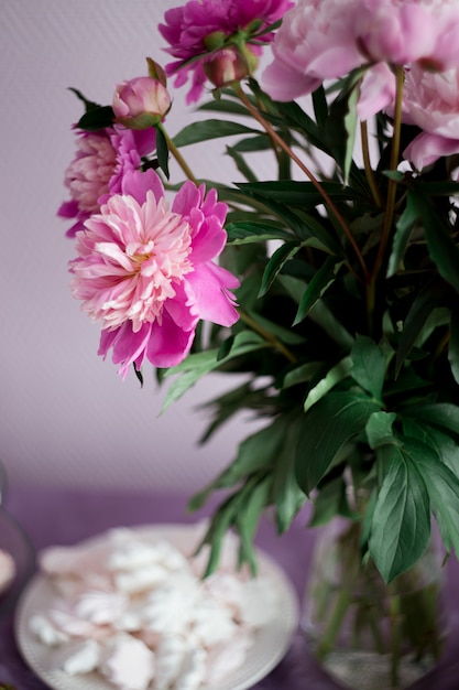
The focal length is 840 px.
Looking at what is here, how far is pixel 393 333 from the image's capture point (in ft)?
1.61

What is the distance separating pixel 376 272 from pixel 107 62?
44 cm

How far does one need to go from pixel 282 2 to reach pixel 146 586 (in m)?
0.44

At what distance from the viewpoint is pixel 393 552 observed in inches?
17.3

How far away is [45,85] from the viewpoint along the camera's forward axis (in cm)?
80

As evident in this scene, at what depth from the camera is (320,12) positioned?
0.37 m

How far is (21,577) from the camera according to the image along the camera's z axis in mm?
725

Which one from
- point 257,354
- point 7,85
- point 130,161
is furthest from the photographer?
point 7,85

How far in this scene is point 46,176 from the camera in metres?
0.83

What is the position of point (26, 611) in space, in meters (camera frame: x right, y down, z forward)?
(-0.17, 0.22, 0.69)

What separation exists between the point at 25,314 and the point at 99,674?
1.33 feet

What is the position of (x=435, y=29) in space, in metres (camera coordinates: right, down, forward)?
(0.08, -0.13, 0.35)

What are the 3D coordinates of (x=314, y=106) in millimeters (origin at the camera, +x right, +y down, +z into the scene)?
(46, -129, 457)

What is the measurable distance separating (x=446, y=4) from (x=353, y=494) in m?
0.35

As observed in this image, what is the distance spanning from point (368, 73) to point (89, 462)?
0.68 m

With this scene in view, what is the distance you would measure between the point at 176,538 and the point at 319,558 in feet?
0.54

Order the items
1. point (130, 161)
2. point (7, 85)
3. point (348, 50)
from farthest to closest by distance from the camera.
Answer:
1. point (7, 85)
2. point (130, 161)
3. point (348, 50)

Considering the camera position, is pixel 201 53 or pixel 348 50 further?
pixel 201 53

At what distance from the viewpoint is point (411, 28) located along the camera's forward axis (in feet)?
1.11

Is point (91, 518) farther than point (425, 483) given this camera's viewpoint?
Yes

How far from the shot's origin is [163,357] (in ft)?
1.33

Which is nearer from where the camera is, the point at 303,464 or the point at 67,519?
the point at 303,464

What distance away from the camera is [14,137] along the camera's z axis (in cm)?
82
